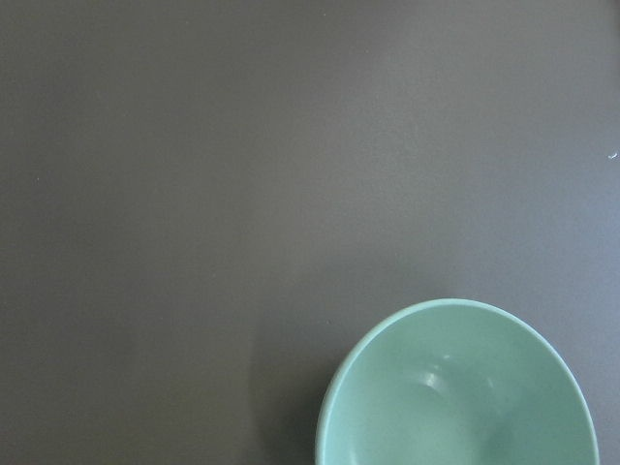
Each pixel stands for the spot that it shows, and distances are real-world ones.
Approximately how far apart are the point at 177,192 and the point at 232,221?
3.4cm

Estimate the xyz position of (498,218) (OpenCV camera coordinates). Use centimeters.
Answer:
(12.4, -1.1, 29.8)

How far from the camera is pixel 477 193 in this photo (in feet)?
0.980

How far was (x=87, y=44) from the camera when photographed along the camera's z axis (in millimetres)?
260

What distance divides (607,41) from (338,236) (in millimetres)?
299

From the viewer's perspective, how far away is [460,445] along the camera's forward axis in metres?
0.245

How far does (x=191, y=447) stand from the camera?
0.720ft

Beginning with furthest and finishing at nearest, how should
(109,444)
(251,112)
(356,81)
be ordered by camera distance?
1. (356,81)
2. (251,112)
3. (109,444)

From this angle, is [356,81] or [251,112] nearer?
[251,112]

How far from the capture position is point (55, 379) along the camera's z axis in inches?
8.38

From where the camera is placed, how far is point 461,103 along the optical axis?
0.315m

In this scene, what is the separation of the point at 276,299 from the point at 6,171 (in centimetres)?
15.5

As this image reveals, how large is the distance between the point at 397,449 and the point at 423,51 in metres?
0.259

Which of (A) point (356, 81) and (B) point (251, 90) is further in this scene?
(A) point (356, 81)

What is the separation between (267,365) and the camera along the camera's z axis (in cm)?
23.8

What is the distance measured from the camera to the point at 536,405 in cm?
22.7

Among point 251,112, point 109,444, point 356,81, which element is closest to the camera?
point 109,444

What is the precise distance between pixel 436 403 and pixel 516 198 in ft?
0.489

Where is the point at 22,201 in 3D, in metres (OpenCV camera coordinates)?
(-0.147, -0.017, 0.230)

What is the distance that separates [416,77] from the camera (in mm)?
311

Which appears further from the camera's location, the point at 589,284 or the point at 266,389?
the point at 589,284

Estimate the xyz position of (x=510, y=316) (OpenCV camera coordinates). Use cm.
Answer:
(9.6, 3.9, 21.7)

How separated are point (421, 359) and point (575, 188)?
18.0 centimetres
